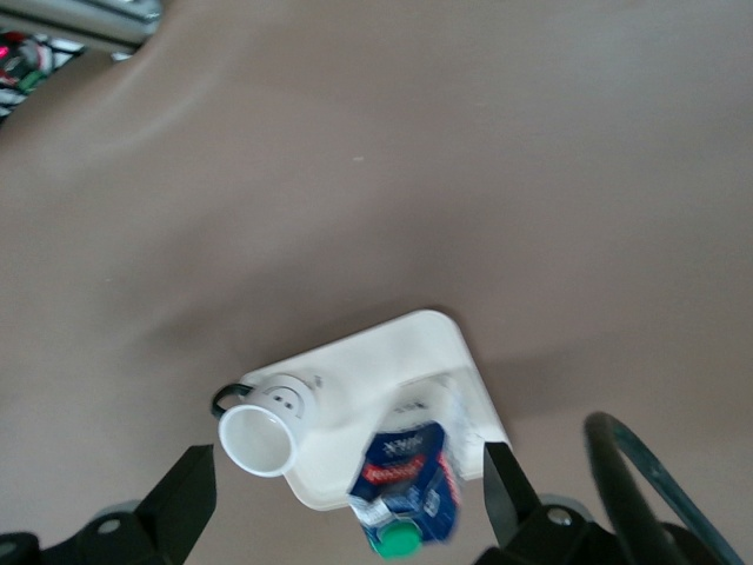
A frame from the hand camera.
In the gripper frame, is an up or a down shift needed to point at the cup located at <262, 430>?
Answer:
down
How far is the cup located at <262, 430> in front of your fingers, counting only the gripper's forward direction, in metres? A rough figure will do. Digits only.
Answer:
0.37
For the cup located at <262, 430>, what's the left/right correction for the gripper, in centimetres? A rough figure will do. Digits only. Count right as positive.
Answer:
-13
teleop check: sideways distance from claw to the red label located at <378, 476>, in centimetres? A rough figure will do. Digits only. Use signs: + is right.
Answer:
+1
